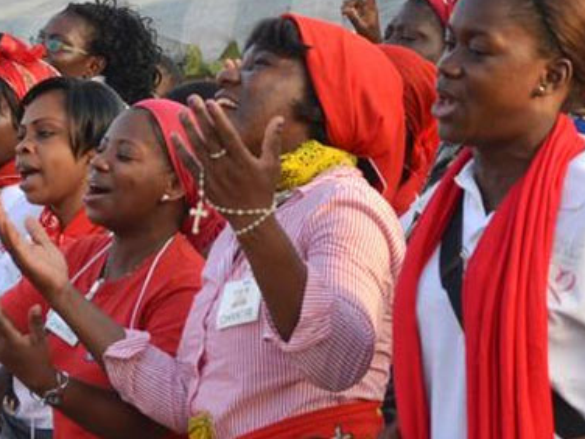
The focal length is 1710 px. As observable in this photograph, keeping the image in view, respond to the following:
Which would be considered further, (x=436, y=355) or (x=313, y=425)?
(x=313, y=425)

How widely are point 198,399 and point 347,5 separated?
275cm

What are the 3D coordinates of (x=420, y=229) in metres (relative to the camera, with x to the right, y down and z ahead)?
(0.24, 0.02, 3.16)

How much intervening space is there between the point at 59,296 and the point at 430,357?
1.05m

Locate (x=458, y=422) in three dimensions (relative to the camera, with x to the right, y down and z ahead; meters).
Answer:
(0.29, 0.35, 2.96)

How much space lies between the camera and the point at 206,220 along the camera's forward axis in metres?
4.62

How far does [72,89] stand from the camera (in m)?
5.06

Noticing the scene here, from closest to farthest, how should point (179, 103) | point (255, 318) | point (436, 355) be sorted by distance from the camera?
point (436, 355) → point (255, 318) → point (179, 103)

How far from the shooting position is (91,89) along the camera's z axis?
5086 millimetres

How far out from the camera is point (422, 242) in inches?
123

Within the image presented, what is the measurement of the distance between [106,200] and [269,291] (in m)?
1.13

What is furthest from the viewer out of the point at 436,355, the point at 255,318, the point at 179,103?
the point at 179,103

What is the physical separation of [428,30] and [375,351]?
6.56 feet

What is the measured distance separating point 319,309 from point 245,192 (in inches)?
13.4

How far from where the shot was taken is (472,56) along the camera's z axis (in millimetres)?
3059

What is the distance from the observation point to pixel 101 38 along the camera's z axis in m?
6.41

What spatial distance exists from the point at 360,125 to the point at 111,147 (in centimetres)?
80

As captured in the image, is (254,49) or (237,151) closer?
(237,151)

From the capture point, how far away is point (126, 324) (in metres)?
4.19

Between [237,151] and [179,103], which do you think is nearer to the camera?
[237,151]

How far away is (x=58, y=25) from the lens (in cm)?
640

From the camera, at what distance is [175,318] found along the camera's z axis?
13.7 ft

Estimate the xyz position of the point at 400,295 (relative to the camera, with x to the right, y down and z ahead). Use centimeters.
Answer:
(20, 14, 312)
